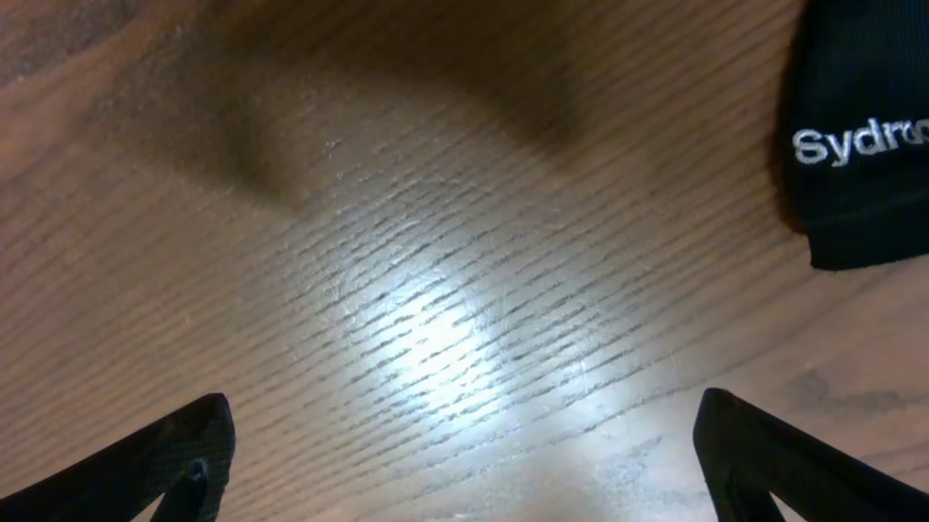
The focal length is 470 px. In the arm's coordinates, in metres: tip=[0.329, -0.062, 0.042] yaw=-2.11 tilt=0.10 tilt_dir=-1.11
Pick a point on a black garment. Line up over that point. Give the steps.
Black garment: at (852, 135)
Going straight down, the gripper lands at: (451, 312)
Offset right in the image ~ 0.103 m
Offset up in the image ~ 0.054 m
Image right, in the arm's axes = (cos(yaw), sin(yaw)) = (cos(-2.11), sin(-2.11)) = (-0.513, -0.858)
Image up, in the arm's axes = (-sin(yaw), cos(yaw)) = (0.858, -0.513)
Move = offset right * image right + offset up * image up = 0.103 * (-0.513, -0.858) + 0.054 * (0.858, -0.513) = (-0.007, -0.116) m
Target = tip + move = (0.329, -0.062) + (-0.007, -0.116) = (0.322, -0.178) m
Length of the move = sqrt((-0.007)**2 + (-0.116)**2) = 0.116 m
Already lined up (within 0.02 m)? 0.116 >= 0.02, so no
